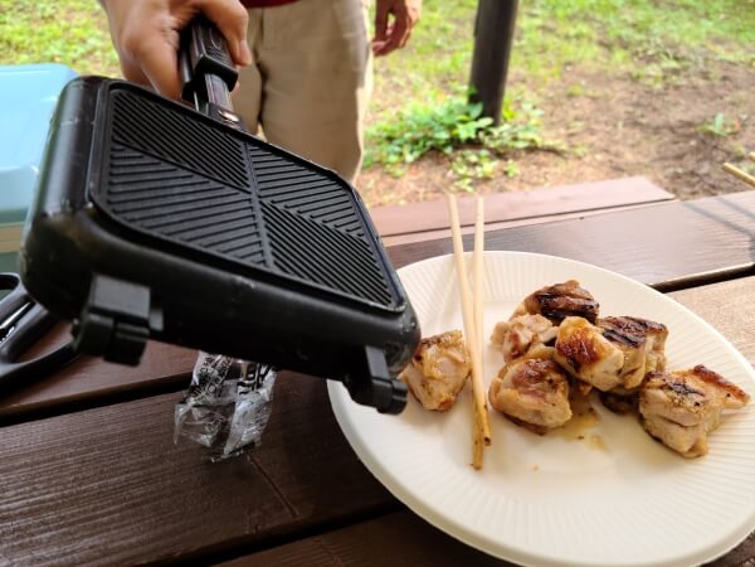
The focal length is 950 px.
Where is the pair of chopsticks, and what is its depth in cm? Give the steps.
Position in the image: (473, 320)
Opposite edges: (451, 194), (481, 466)
Apparent span = sqrt((481 - 451)^2 + (466 - 194)^2) = 274 px
Real span: about 14.9 cm
Depth = focal length * real span / apparent span = 950 * 14.9 / 274 = 51.7 cm
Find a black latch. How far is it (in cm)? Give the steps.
Position in the image: (115, 320)
Opposite edges: (106, 359), (126, 281)
Apparent span = sqrt((126 - 106)^2 + (359 - 281)^2) = 81 px
Real span: about 2.8 cm
Depth = focal length * real span / apparent span = 950 * 2.8 / 81 = 32.8 cm
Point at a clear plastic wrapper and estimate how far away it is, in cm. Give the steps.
Position in the image: (225, 405)
Opposite edges: (201, 444), (252, 362)
Apparent span = sqrt((252 - 201)^2 + (444 - 362)^2) = 97 px
Real span: about 4.8 cm
Depth = focal length * real span / apparent span = 950 * 4.8 / 97 = 47.0 cm
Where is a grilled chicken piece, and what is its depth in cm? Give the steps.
Position in the image: (687, 407)
Opposite edges: (642, 420), (745, 392)
Apparent span = sqrt((745 - 642)^2 + (420 - 392)^2) = 107 px
Real span: about 5.3 cm
Depth = focal length * real span / apparent span = 950 * 5.3 / 107 = 47.1 cm
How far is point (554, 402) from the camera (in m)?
0.466
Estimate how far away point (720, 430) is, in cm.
48.0
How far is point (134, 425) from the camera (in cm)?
48.0
